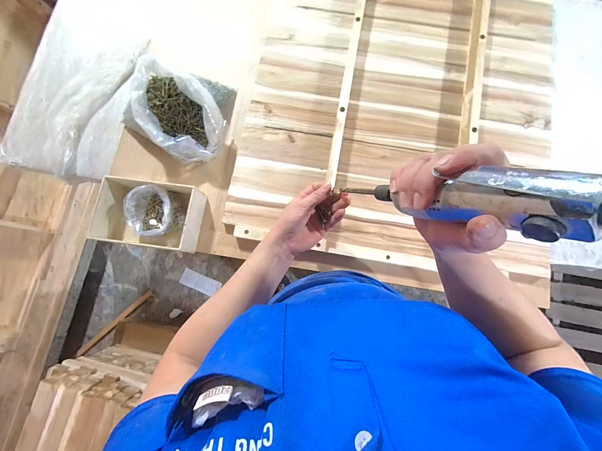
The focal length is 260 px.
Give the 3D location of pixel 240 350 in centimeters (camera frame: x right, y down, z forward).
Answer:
(-4.7, 9.7, 20.2)

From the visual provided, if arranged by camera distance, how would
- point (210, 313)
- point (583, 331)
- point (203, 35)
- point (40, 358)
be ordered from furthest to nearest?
point (583, 331)
point (40, 358)
point (203, 35)
point (210, 313)

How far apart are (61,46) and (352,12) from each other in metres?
0.827

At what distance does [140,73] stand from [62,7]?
596 mm

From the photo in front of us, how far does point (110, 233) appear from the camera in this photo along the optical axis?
56.3 cm

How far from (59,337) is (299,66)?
1.465 metres

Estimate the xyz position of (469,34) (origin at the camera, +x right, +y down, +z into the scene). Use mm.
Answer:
(413, -468, 635)

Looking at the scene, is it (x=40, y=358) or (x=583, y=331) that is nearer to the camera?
(x=40, y=358)

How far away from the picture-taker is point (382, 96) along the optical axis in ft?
2.045

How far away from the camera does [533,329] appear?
0.275 meters

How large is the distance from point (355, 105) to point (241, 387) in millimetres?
614

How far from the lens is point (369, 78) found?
0.629 m

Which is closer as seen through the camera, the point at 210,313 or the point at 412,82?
the point at 210,313

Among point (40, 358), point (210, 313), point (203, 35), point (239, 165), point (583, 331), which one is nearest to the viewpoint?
point (210, 313)

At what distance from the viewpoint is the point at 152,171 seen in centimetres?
61.2

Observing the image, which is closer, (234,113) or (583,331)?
(234,113)

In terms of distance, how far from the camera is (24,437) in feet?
2.425

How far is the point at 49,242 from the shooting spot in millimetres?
1129

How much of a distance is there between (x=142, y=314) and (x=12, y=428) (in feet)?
1.853

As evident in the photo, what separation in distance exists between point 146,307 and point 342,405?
1393 millimetres

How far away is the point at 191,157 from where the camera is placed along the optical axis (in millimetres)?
589

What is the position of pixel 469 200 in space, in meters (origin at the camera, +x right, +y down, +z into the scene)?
(0.122, -0.018, 0.187)

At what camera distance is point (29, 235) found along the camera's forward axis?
42.64 inches
